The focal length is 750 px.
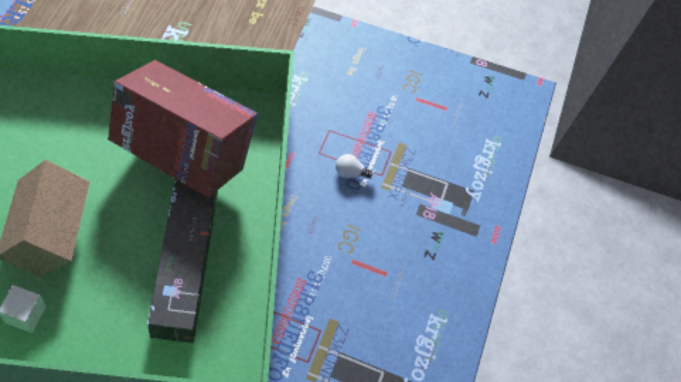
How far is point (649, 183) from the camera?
6.036 ft

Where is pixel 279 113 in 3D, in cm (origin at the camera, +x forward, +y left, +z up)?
(90.7, 7.4, 9.3)

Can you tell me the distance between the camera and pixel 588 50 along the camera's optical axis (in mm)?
1916

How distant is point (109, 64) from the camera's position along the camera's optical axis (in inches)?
34.67

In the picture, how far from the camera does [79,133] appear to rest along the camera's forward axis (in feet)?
2.797

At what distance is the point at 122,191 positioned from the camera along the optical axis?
819 mm

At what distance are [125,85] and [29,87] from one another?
0.673 ft

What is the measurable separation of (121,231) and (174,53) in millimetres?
222

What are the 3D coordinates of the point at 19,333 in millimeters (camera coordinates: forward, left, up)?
(716, 322, -143)

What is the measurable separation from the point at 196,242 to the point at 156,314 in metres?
0.088

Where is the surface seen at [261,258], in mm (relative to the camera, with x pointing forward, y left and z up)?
(801, 86, -72)

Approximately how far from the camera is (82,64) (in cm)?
88.1

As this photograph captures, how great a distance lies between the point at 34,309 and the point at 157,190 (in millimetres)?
194

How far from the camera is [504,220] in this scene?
874 millimetres

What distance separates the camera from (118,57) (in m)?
0.870

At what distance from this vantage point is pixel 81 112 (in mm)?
869

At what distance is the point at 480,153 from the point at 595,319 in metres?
0.885
